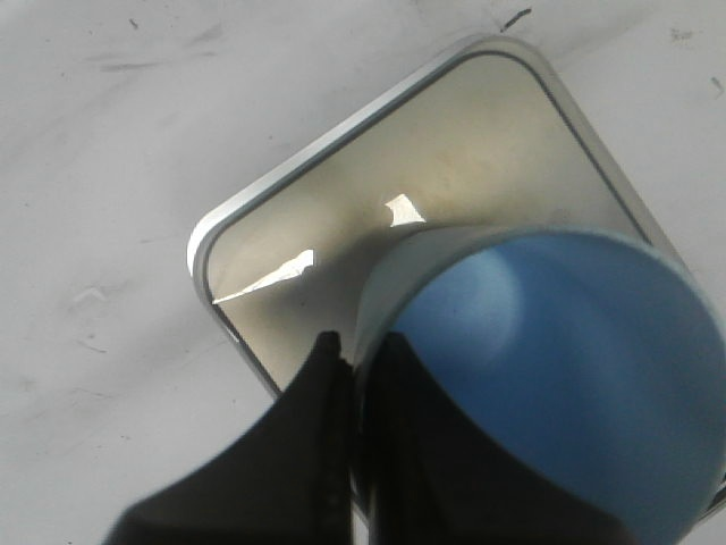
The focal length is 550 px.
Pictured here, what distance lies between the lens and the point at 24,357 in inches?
8.68

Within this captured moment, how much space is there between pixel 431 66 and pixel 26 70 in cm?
15.7

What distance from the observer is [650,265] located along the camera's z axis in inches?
5.72

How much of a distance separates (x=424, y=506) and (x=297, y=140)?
17.6cm

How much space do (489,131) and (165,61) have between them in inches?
5.07

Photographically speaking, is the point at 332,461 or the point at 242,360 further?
the point at 242,360

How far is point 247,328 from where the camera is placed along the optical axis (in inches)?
7.35

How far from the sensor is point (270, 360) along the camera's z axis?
18.8 cm

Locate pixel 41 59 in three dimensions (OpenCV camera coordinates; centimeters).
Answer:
(-12.5, -7.3, 21.8)

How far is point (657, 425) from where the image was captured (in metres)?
0.135

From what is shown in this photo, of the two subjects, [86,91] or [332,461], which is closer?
[332,461]

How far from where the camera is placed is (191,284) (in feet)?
0.730

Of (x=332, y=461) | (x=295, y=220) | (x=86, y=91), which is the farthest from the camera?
(x=86, y=91)

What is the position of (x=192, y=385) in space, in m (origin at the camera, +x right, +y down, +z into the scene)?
(-0.069, 0.055, 0.224)

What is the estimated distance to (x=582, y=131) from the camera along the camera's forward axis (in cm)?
19.1

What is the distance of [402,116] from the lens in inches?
7.30

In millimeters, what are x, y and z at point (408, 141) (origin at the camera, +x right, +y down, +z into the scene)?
(15, -35, 186)

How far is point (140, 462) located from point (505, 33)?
22.6 cm

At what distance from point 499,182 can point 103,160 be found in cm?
15.2

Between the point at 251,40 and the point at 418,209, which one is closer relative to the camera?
the point at 418,209

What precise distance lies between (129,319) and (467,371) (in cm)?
13.3

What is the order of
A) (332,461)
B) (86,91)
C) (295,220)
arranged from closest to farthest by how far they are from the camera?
(332,461) < (295,220) < (86,91)

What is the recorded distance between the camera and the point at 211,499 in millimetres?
61
